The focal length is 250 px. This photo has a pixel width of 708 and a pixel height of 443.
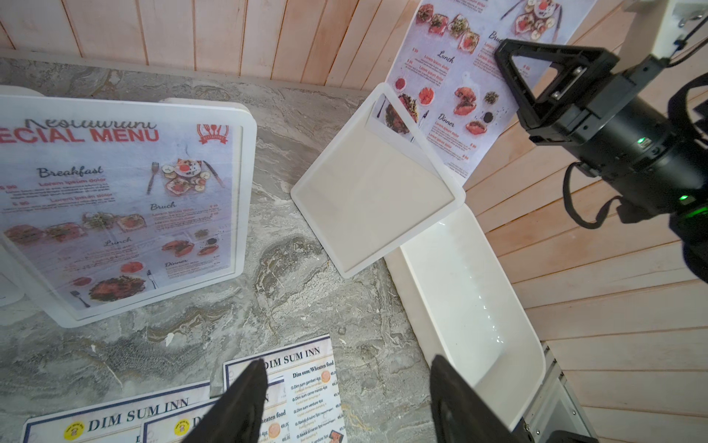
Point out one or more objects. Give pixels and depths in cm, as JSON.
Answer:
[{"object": "lilac SPECIAL MENU sheet", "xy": [448, 76], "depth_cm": 25.9}, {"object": "large shallow white tray", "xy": [471, 291], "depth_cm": 53.4}]

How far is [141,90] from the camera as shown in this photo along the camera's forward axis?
36.0cm

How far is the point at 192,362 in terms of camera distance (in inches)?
10.83

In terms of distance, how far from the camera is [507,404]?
0.400 m

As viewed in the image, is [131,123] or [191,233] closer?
[131,123]

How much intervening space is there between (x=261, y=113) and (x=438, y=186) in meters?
0.341

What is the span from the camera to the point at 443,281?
506mm

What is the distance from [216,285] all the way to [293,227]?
0.433 feet

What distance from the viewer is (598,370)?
0.541 meters

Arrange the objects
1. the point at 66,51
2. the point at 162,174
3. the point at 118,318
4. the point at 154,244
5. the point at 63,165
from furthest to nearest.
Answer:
the point at 66,51
the point at 118,318
the point at 154,244
the point at 162,174
the point at 63,165

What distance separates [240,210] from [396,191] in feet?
0.591

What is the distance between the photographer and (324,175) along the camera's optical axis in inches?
14.15

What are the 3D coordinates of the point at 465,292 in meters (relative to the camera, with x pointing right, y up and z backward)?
(0.249, -0.132, -0.526)

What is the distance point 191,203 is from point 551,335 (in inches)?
30.71

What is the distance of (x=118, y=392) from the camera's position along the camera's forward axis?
241 mm

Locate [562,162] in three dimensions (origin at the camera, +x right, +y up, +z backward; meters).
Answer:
(0.447, 0.124, -0.514)

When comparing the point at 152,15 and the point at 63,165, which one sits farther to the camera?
the point at 152,15

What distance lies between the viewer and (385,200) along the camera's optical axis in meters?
0.320
